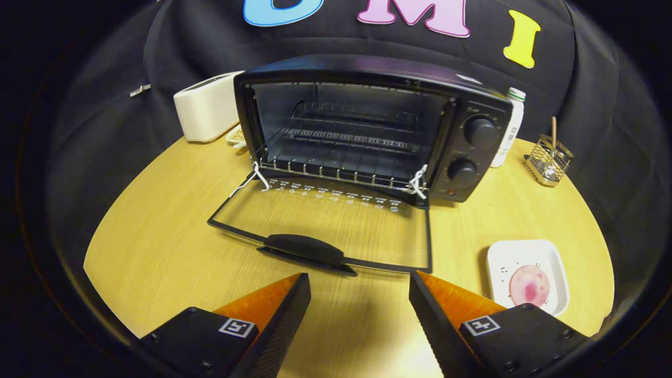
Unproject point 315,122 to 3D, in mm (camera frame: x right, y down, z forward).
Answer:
(-42, -148, 402)

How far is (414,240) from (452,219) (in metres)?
0.079

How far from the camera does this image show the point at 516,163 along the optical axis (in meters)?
0.393

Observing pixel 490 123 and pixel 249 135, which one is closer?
pixel 490 123

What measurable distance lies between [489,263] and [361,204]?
205 millimetres

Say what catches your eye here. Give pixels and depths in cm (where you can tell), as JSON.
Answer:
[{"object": "white toaster", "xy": [206, 107], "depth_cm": 38.8}, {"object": "door handle", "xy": [305, 249], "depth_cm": 21.9}, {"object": "small dish", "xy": [236, 136], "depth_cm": 44.6}, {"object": "white bottle", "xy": [509, 132]}, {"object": "small white square plate", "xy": [528, 256], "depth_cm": 20.5}, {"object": "wire rack", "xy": [344, 141]}]

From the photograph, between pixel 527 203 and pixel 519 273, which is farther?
pixel 527 203

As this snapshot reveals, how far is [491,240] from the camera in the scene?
0.240 meters

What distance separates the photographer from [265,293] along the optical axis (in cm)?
11.1

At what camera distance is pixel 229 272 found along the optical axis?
0.740 ft

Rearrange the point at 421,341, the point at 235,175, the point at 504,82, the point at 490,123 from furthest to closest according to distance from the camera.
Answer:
the point at 504,82 → the point at 235,175 → the point at 490,123 → the point at 421,341

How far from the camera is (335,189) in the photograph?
33.5 cm

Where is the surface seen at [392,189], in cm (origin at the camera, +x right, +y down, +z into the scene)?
(7.5, 0.0, 27.9)

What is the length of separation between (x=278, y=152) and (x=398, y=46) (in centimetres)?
53.8

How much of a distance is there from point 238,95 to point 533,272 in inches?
19.45

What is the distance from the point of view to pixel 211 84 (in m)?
0.368

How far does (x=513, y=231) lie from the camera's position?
0.805ft

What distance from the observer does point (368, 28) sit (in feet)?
1.539
